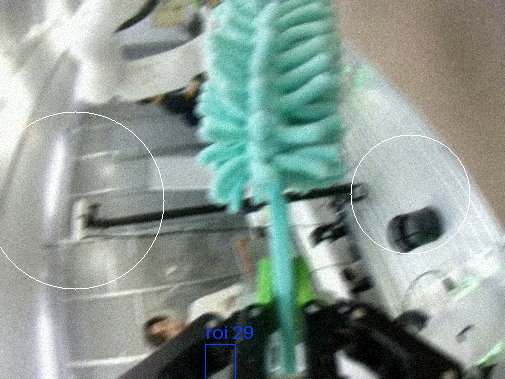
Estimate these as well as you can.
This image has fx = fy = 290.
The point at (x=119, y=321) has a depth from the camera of 240cm.
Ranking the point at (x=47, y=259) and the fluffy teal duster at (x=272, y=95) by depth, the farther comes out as the point at (x=47, y=259).
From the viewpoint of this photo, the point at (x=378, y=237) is 70cm away.
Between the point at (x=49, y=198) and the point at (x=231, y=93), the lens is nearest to the point at (x=231, y=93).
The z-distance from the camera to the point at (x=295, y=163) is 12cm.
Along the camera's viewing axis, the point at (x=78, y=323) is 226cm out.
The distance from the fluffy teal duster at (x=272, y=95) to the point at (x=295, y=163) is 3cm.
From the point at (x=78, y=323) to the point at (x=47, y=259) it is 70cm.
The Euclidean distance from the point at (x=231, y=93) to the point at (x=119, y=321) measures 286cm.
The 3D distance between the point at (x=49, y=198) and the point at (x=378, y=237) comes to 312cm.
